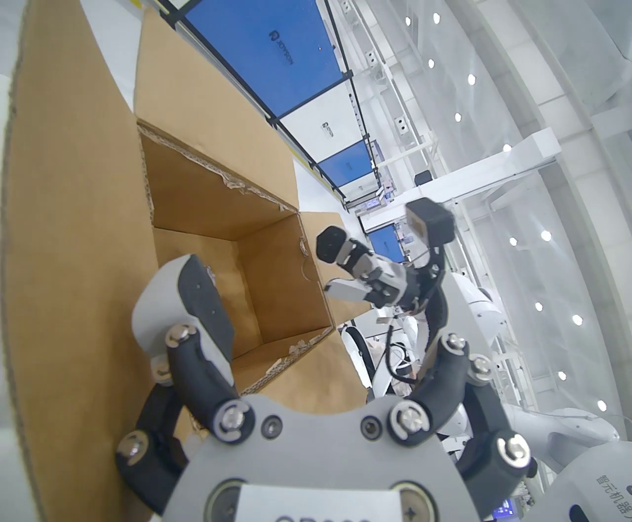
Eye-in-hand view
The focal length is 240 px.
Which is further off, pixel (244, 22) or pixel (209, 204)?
Pixel (244, 22)

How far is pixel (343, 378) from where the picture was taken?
34.3 centimetres

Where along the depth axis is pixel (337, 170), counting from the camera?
441.1 centimetres

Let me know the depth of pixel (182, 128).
21.6 centimetres

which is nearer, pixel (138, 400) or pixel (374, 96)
Pixel (138, 400)

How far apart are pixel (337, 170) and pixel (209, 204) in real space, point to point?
441.8 centimetres

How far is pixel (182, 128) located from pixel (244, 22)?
244.2 centimetres

